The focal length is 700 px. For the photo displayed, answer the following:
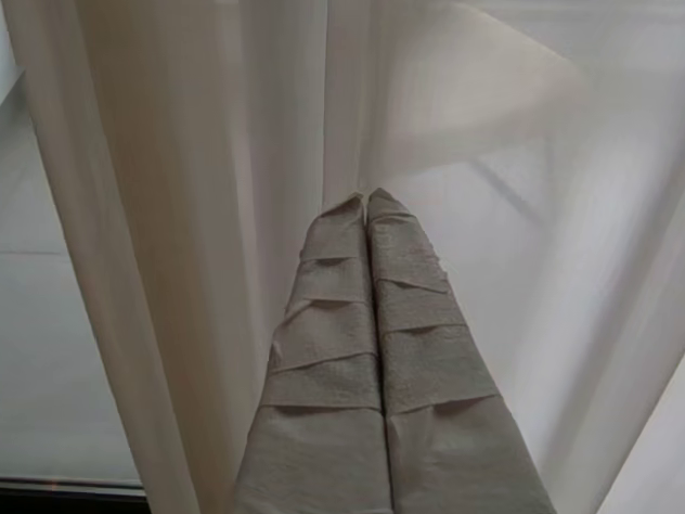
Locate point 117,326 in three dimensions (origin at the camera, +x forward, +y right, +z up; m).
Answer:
(0.479, -0.156, -0.049)

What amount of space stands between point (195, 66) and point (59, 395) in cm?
115.8

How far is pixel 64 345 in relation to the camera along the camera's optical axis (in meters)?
1.472

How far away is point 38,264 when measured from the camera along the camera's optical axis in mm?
1628

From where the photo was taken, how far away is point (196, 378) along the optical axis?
0.559 m

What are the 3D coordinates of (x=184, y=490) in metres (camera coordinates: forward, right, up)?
(0.623, -0.142, -0.210)

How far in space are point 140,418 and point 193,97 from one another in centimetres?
26.8

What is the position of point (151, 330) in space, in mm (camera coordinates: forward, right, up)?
(495, -137, -53)

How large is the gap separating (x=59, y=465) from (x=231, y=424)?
2.724 ft

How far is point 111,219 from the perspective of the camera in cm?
42.6

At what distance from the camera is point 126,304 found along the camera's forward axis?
469 millimetres

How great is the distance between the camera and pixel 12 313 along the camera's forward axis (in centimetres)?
152.4

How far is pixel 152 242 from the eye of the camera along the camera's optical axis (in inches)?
18.26

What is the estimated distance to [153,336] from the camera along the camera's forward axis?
500 millimetres

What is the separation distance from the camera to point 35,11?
1.084 ft
